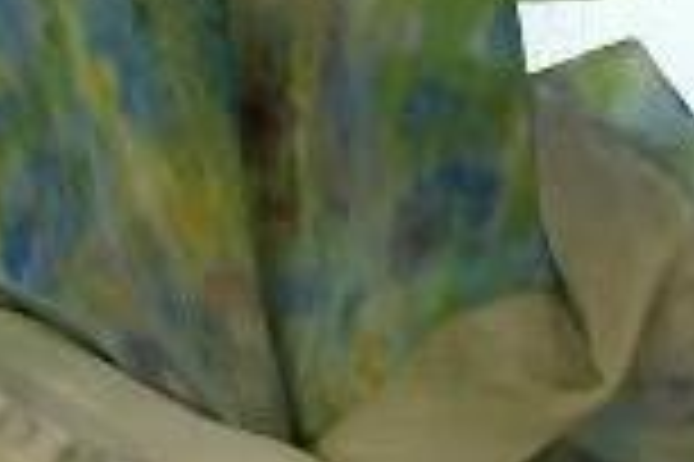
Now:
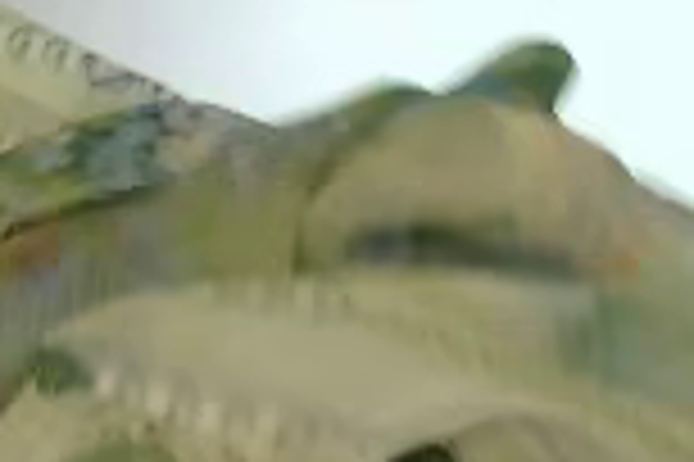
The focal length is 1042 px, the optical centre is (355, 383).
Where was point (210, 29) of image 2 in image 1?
out of view
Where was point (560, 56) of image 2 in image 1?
out of view
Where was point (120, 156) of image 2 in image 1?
out of view
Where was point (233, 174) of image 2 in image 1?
out of view
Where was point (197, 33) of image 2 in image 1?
out of view
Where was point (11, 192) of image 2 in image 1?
out of view
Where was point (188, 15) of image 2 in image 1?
out of view
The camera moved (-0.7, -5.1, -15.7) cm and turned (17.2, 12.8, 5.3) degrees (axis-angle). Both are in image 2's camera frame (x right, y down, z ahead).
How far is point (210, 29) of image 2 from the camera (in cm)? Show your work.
In image 1: out of view, so can't triangulate
Estimated depth: about 28.3 cm
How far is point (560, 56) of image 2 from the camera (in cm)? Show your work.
In image 1: out of view, so can't triangulate
Estimated depth: about 27.2 cm
